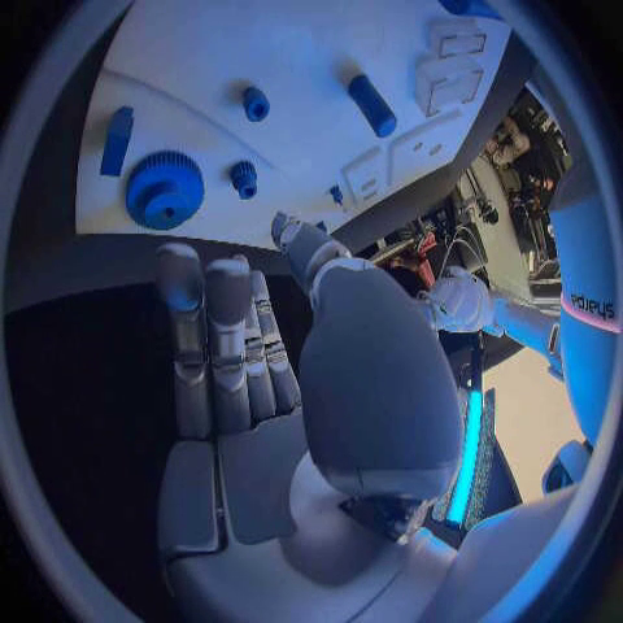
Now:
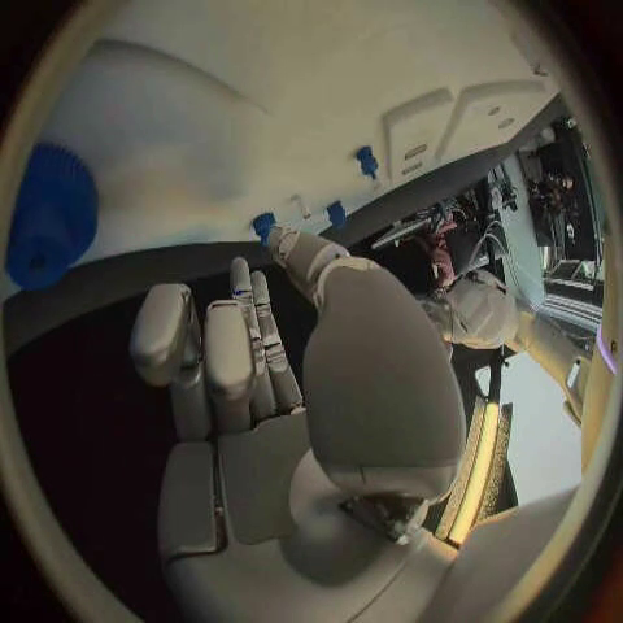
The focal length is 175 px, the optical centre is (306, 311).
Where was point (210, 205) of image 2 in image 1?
[246, 219]
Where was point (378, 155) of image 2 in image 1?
[343, 190]
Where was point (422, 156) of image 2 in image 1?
[375, 187]
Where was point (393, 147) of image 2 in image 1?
[352, 185]
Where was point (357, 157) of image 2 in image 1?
[330, 192]
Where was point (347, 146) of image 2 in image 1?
[322, 187]
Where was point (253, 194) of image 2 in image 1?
[269, 215]
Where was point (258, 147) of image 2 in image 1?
[277, 190]
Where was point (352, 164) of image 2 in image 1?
[328, 197]
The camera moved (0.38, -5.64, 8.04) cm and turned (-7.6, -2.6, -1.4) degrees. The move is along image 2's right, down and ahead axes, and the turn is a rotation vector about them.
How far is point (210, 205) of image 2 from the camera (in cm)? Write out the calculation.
In image 1: (246, 219)
Lens distortion: too large to triangulate
Estimated depth ≈ 10.1 cm
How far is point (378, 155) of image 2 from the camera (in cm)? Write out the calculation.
In image 1: (343, 190)
Lens distortion: too large to triangulate
Estimated depth ≈ 12.5 cm
